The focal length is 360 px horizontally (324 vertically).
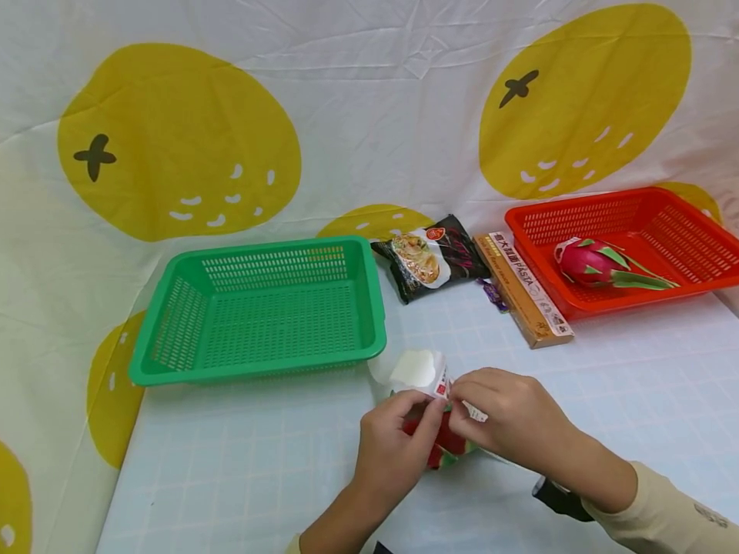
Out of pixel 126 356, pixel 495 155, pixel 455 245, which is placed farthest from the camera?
pixel 455 245

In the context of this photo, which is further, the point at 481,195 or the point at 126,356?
the point at 481,195

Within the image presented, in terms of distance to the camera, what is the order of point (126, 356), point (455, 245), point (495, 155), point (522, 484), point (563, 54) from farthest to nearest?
point (455, 245), point (495, 155), point (126, 356), point (563, 54), point (522, 484)

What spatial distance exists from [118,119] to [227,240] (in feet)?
0.926

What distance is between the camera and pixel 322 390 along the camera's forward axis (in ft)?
1.850

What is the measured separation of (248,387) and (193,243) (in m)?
0.315

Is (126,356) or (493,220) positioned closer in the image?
(126,356)

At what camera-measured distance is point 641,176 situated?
2.229ft

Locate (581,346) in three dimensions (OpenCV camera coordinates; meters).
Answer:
(0.352, 0.128, 0.582)

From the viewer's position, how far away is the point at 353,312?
647 mm

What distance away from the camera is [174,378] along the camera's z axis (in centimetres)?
54.8

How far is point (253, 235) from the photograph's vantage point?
69.5 cm

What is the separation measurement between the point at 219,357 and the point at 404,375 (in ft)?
1.214

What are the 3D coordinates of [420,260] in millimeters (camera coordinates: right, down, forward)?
(97, -35, 675)

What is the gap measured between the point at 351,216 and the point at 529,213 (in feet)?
1.133

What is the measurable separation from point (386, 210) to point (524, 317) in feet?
1.092

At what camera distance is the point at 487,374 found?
1.082 ft

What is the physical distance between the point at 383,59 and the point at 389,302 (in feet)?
1.401

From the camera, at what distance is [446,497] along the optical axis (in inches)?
17.55

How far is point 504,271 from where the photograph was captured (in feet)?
2.187

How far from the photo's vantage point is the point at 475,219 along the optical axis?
73.1cm

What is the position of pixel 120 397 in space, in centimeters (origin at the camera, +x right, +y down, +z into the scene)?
(-36.1, 19.5, 53.1)

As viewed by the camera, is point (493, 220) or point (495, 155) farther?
point (493, 220)
